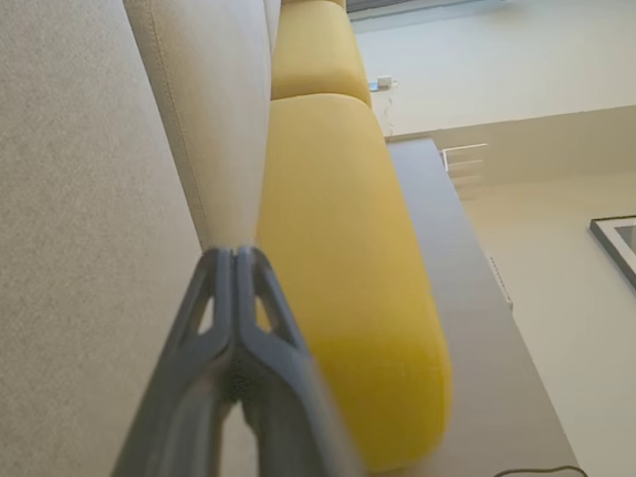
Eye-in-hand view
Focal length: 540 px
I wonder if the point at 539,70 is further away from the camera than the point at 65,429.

yes

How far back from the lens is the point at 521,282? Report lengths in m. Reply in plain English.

1.7 m or so.

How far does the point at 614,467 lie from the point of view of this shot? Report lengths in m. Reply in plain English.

1.2 m.

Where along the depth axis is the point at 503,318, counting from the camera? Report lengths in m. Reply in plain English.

The point at 503,318 sits about 1.3 m away.

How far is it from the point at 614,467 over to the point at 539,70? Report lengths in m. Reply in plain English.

It's about 1.5 m.

